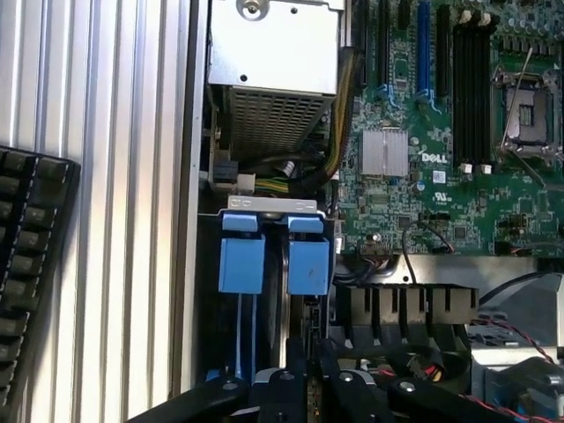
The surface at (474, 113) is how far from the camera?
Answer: 33 centimeters
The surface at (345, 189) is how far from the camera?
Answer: 32 centimeters
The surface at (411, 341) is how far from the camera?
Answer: 24 centimeters
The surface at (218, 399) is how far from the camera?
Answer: 10 centimeters
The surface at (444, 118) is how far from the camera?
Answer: 33 centimeters
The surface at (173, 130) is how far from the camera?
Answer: 32 centimeters
